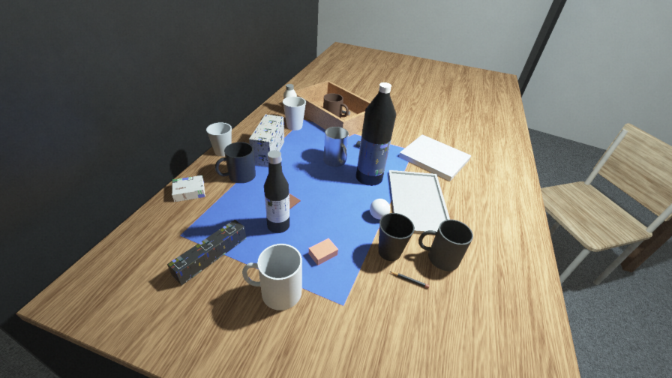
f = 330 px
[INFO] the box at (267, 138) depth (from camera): 102.7 cm.
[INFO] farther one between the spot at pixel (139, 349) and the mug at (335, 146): The mug at (335, 146).
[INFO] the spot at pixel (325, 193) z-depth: 100.2 cm.
